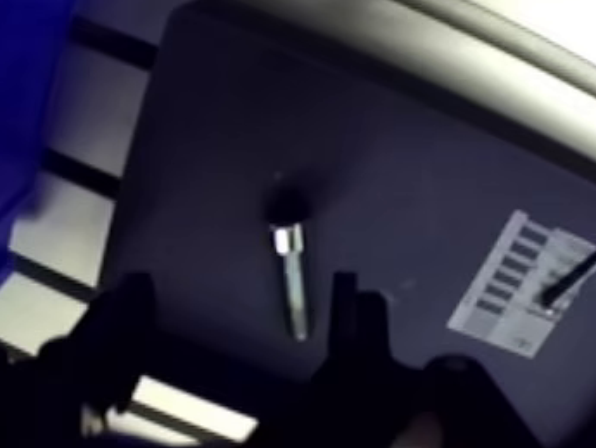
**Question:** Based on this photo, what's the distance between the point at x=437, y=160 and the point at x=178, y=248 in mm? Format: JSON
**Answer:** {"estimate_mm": 93}

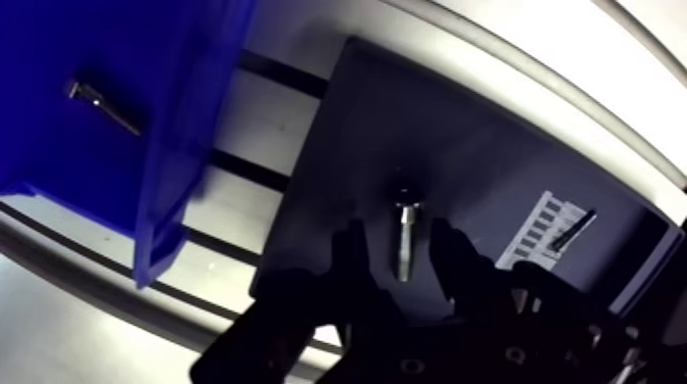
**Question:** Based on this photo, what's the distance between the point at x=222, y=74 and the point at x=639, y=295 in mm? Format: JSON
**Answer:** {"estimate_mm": 253}

